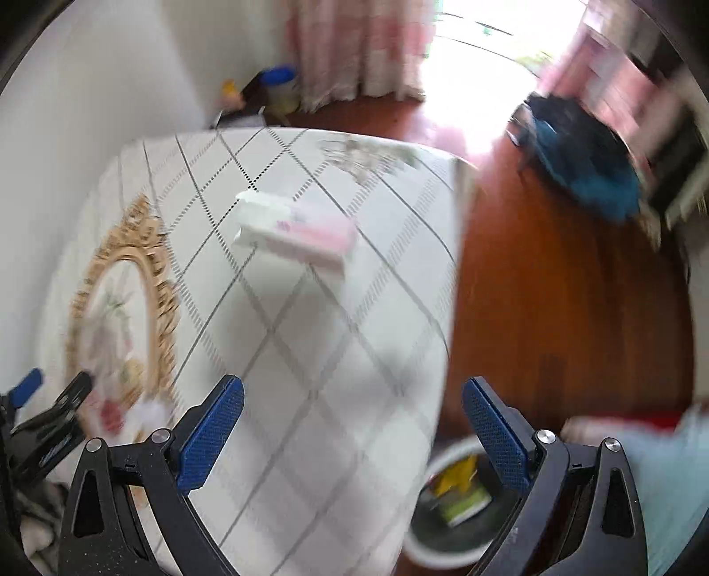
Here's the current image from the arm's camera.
The checked tablecloth at pixel <310, 355> sits 9 inches from the camera.
The green box at pixel <465, 505> sits 15 inches from the camera.
The yellow wrapper at pixel <457, 476> sits 17 inches from the camera.
The small white crumpled scrap at pixel <149, 412> sits 8 inches from the camera.
The surface at <378, 488> sits 7 inches from the camera.
The surface at <477, 141> sits 34 inches from the camera.
As the crow flies, the small white crumpled scrap at pixel <149, 412> to the yellow wrapper at pixel <457, 476> is 21 inches.
Between the surface at <576, 409> and the surface at <368, 469>, the one more in the foreground is the surface at <368, 469>.
